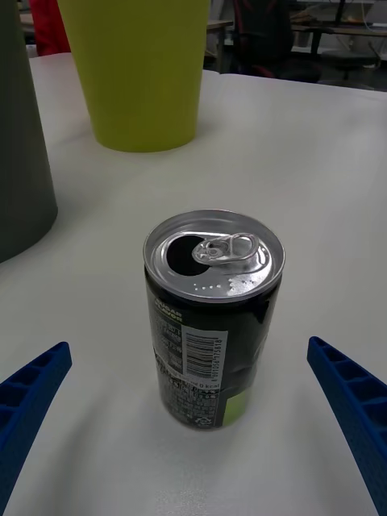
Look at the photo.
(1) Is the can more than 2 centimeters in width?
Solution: yes
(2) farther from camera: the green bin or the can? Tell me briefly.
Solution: Probably the green bin.
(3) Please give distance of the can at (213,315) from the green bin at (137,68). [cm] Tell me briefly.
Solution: Around 36.8 centimeters, point to point.
